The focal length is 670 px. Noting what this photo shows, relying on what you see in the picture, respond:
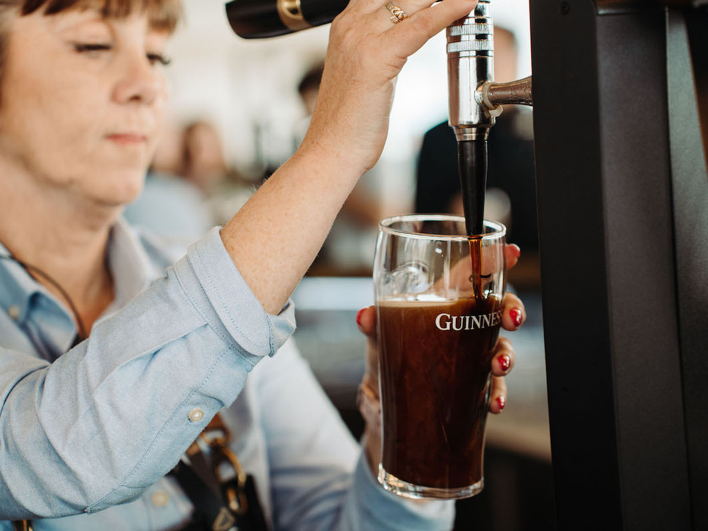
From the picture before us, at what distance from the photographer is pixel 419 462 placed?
2.09 feet

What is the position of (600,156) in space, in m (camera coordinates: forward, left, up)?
(0.40, -0.15, 0.07)

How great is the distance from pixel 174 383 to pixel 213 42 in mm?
2041

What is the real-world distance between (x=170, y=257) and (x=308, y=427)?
16.4 inches

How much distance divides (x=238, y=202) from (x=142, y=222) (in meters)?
0.38

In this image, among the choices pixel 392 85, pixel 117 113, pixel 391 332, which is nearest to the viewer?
pixel 392 85

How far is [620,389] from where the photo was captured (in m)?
0.41

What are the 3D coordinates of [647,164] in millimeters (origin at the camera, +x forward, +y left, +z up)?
(401, -176, 60)

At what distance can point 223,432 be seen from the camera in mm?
1067

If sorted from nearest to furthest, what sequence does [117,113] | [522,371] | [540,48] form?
[540,48] → [117,113] → [522,371]

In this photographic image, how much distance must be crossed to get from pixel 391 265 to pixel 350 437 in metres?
0.75

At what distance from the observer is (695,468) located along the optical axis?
1.39 feet

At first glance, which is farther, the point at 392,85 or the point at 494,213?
the point at 494,213

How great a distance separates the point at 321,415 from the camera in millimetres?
1259

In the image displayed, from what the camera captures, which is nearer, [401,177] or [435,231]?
[435,231]

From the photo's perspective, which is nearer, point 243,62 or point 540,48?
point 540,48

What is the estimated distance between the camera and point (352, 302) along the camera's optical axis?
8.04ft

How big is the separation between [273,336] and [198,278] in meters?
0.08

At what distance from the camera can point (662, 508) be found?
419 millimetres

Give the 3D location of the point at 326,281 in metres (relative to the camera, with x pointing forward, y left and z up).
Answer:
(2.45, 0.10, -0.06)

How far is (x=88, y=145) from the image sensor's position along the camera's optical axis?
3.62ft

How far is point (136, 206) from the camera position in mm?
2236

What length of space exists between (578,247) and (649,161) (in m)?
0.07
